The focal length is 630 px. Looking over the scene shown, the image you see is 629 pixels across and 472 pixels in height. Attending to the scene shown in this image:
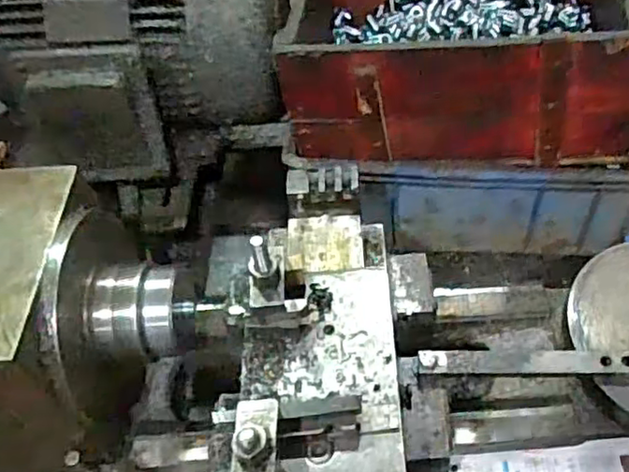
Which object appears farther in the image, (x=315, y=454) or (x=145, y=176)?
(x=145, y=176)

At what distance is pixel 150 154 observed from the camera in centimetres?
66.7

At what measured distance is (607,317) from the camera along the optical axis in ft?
1.709

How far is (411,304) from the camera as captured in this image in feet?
1.833

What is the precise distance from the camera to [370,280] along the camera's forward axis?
507mm

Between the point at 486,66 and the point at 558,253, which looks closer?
the point at 486,66

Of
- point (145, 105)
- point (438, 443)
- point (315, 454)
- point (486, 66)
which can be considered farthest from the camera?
point (145, 105)

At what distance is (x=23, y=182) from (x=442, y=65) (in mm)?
366

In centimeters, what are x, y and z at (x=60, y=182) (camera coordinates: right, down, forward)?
(-17.4, -3.7, 47.3)

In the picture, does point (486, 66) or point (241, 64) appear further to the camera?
point (241, 64)

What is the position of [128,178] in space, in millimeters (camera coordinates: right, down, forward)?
(-185, -58, 678)

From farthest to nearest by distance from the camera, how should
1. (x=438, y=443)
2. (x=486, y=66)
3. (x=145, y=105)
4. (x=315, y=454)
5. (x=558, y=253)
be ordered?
(x=558, y=253), (x=145, y=105), (x=486, y=66), (x=438, y=443), (x=315, y=454)

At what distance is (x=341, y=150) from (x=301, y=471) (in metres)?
0.352

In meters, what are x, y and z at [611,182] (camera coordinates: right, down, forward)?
(0.319, -0.058, 0.644)

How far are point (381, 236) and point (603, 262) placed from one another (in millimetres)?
207

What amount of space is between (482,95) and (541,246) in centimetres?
22.3

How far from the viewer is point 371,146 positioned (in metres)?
0.657

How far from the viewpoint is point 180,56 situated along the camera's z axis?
667 millimetres

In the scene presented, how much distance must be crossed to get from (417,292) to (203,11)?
351 millimetres

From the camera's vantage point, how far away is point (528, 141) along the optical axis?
62.8 cm

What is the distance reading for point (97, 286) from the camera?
18.12 inches

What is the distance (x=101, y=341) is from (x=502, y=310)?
1.115 feet

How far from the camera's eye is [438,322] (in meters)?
0.582
